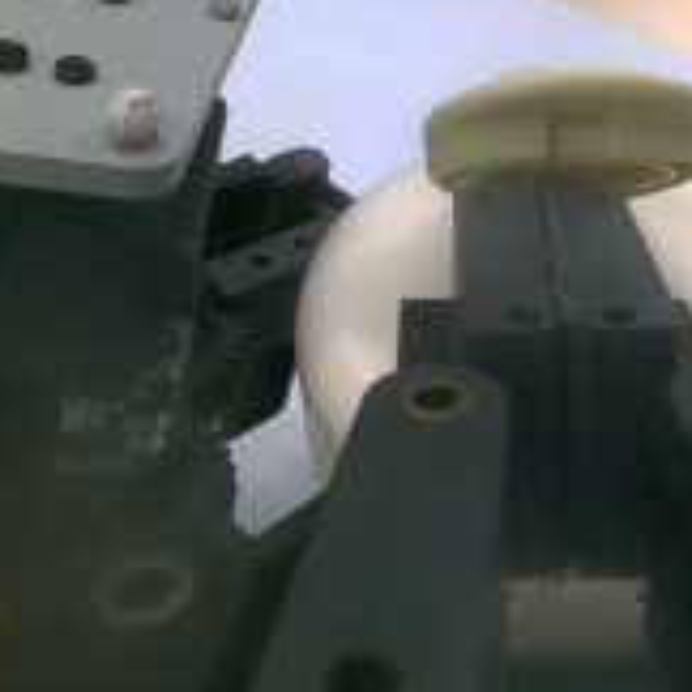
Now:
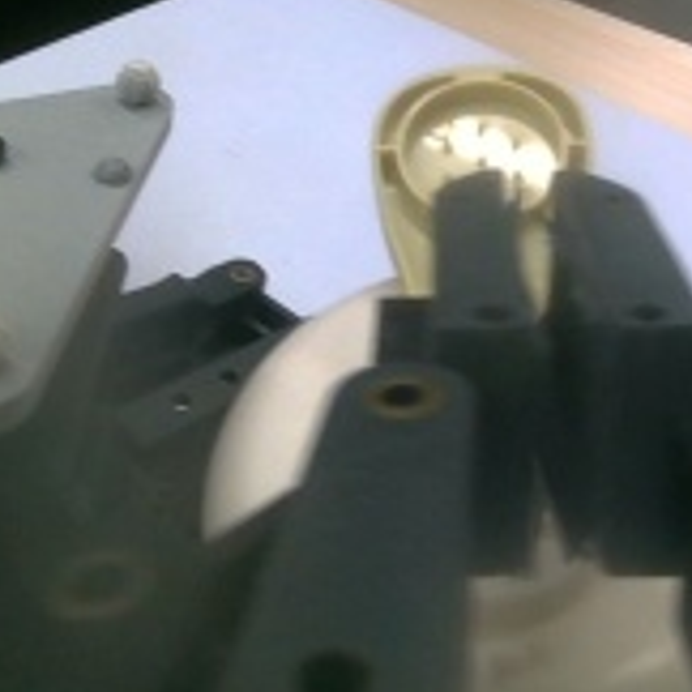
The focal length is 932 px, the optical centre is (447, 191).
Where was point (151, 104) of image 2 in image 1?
out of view
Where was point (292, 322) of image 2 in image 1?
[352, 202]
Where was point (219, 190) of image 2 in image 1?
[263, 114]
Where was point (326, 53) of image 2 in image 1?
out of view
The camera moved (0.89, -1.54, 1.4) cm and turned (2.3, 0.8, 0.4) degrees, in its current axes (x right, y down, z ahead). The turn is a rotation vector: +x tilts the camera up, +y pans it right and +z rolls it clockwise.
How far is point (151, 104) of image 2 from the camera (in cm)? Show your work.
Same point in image 1: out of view, so can't triangulate
Depth ≈ 12.2 cm
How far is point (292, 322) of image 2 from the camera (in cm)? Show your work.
Same point in image 1: (352, 202)
Lens distortion: small
Corrected for the turn = (352, 202) rotated by (-2.3, -0.8, -0.4) degrees = (339, 240)
Parallax in y = 240 − 322 = -82 px
Pixels from centre = 240 − 191 = 49 px
Depth = (focal length × move down − pixels from centre × move ahead) / parallax = (932 × (-1.54) − 49 × 1.4) / (-82) = (-1435.28 − 68.6) / (-82) = -1503.88 / (-82) = 18.3 cm
